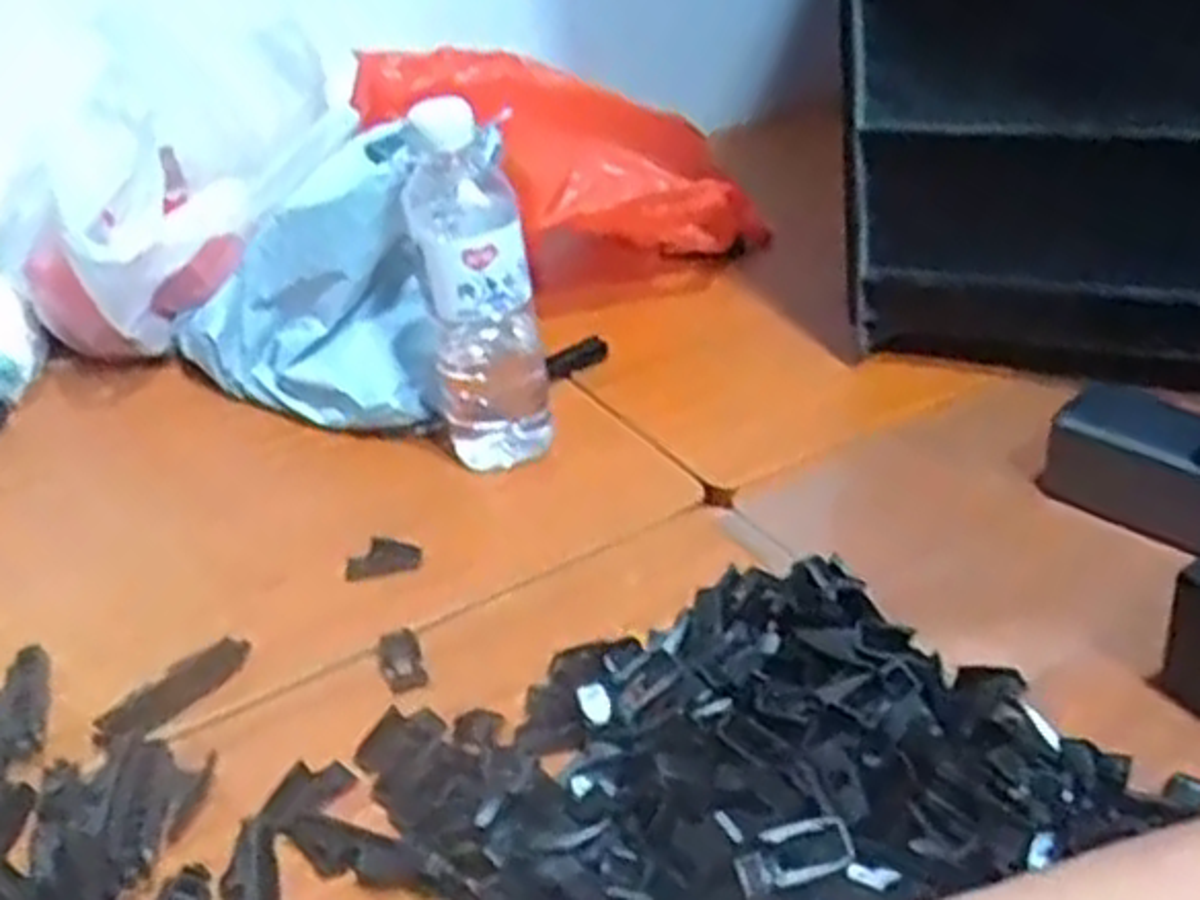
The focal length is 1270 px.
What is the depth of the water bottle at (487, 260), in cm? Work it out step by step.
Endpoints: (442, 95), (513, 467)
Physical span: about 21.3 cm
Apparent span = sqrt((513 - 442)^2 + (467 - 95)^2) = 379 px
Depth = focal length * physical span / apparent span = 1270 * 21.3 / 379 = 71.4 cm
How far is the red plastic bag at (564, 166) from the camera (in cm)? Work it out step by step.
Endpoints: (352, 86), (763, 244)
Physical span: about 32.4 cm
Apparent span = sqrt((763 - 352)^2 + (244 - 86)^2) = 440 px
Depth = focal length * physical span / apparent span = 1270 * 32.4 / 440 = 93.5 cm
